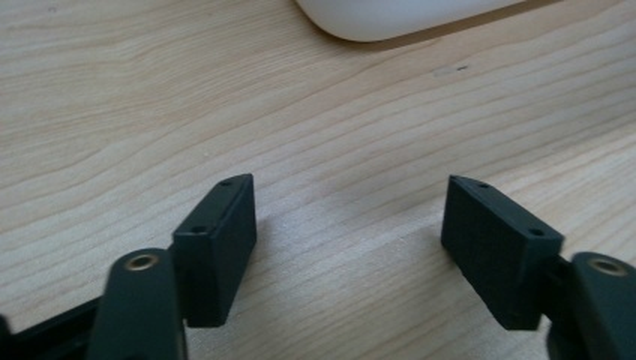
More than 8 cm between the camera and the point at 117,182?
yes

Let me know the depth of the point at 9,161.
about 12.2 cm

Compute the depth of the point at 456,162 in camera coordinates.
about 12.3 cm

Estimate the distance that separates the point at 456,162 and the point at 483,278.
about 5.7 cm

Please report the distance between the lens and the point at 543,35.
about 16.0 cm

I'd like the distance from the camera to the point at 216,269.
about 6.6 cm

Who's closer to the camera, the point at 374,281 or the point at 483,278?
the point at 483,278

